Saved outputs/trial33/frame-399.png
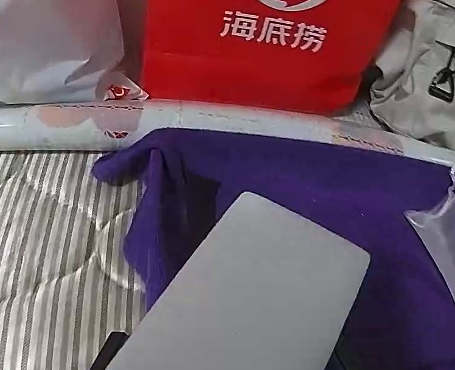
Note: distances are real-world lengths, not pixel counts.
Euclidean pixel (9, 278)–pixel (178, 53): 24 centimetres
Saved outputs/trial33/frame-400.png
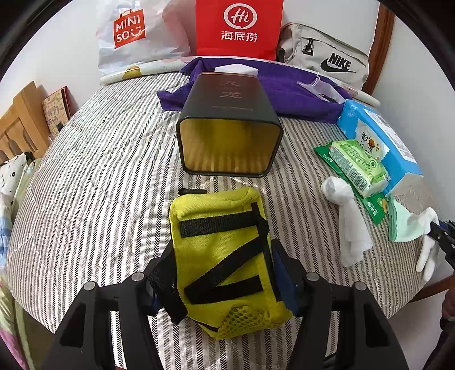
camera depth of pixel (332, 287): 7 centimetres
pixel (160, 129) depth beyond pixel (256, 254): 10 centimetres
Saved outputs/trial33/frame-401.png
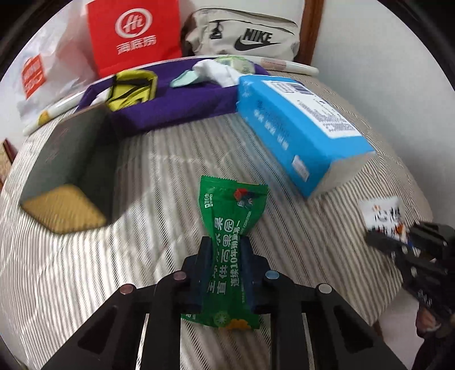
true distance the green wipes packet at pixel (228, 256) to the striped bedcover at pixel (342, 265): 11 centimetres
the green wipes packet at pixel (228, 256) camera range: 11 centimetres
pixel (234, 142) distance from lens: 19 centimetres
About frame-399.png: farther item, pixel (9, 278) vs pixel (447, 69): pixel (447, 69)
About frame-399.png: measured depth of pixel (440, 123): 37 centimetres
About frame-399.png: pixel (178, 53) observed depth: 33 centimetres
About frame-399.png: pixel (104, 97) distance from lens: 31 centimetres
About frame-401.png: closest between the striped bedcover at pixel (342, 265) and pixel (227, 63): the striped bedcover at pixel (342, 265)
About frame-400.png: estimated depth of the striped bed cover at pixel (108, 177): 16 centimetres
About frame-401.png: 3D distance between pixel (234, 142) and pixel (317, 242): 14 centimetres
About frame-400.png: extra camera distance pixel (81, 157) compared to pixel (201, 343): 8 centimetres
